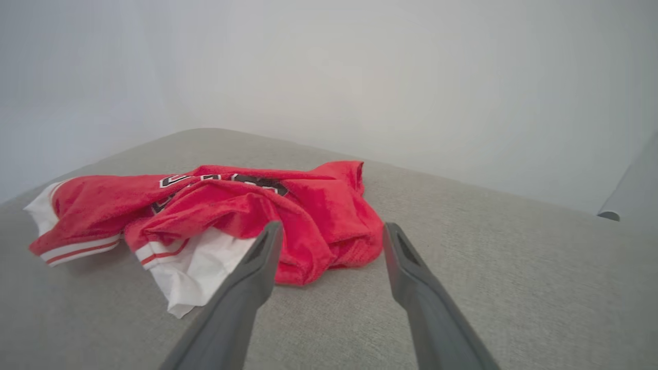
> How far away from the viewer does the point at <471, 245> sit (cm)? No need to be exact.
26
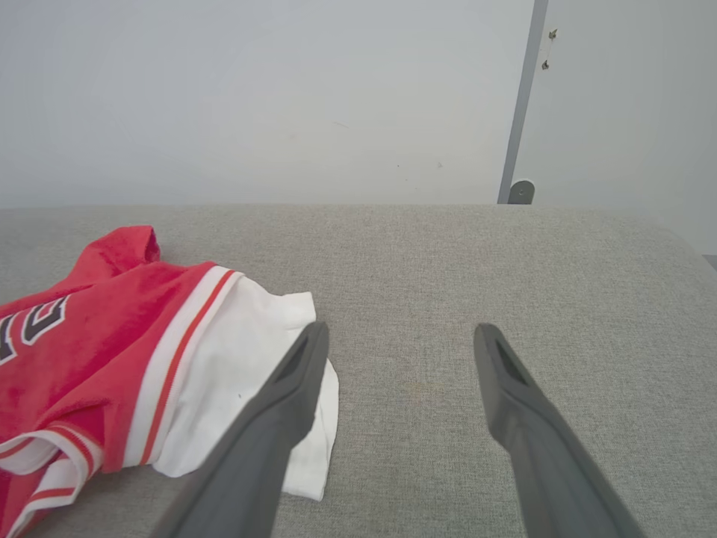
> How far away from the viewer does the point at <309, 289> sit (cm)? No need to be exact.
30
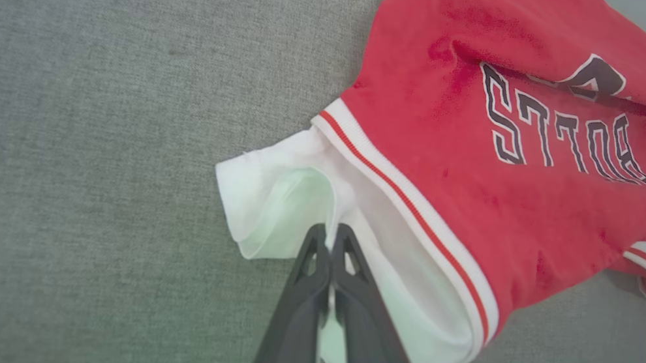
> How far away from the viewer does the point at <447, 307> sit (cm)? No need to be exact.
11
